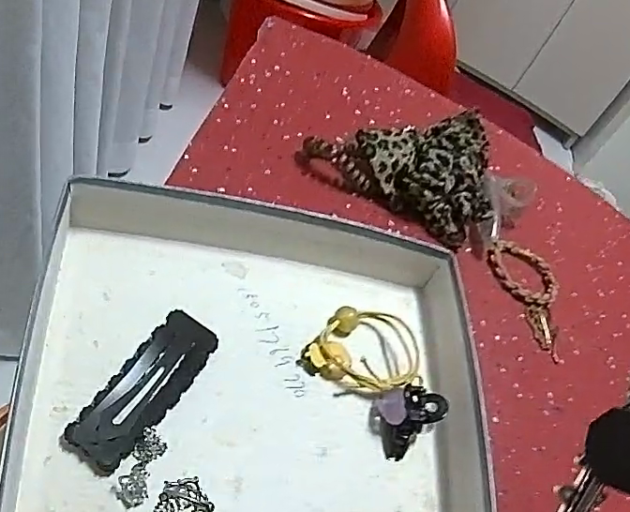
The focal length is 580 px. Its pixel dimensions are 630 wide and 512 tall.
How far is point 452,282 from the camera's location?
0.319 metres

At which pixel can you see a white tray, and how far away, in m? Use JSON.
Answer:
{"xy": [470, 374], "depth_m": 0.283}

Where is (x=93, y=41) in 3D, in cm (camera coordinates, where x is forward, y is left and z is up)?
(57.4, 22.1, 24.6)

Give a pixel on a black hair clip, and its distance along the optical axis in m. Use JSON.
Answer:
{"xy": [142, 393], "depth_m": 0.235}

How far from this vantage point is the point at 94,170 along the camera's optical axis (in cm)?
74.0

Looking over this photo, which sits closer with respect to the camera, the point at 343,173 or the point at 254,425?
the point at 254,425

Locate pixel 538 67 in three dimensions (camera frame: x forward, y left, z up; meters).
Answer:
(1.687, -0.722, 0.627)

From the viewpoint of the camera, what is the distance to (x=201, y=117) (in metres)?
1.248

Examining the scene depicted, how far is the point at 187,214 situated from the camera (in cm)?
28.9

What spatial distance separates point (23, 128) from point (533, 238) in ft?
1.441

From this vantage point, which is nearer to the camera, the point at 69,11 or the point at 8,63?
the point at 8,63

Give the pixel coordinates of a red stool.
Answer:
(252, 23)

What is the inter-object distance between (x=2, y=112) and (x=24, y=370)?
0.336 meters

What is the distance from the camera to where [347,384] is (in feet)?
0.928

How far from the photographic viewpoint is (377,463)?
0.865 ft

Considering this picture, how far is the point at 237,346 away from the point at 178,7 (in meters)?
0.841

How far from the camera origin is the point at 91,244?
28.0 cm

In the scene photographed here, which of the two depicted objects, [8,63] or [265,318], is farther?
[8,63]

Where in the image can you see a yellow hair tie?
[367, 346]

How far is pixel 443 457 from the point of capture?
28.0 centimetres

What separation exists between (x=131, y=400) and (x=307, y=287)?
117 mm
